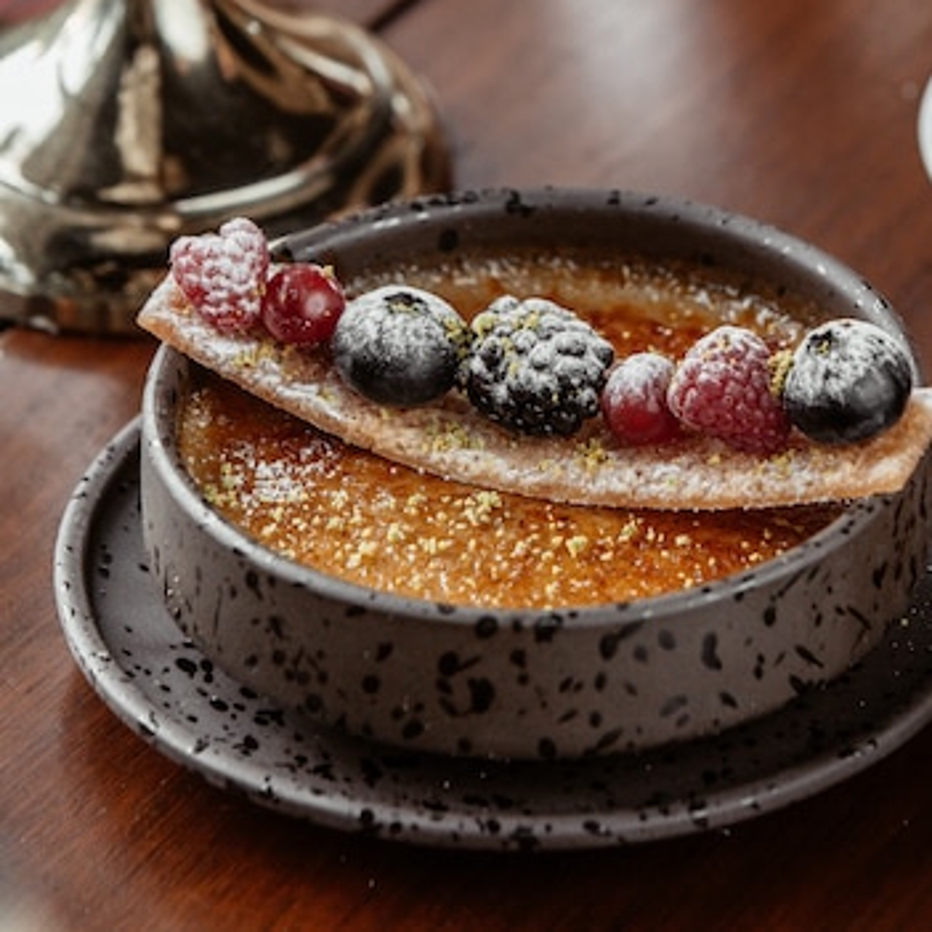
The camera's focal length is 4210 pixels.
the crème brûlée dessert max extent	13 centimetres
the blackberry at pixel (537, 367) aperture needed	2 centimetres
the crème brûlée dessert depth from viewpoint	69 centimetres
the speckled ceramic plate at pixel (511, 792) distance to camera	66 centimetres
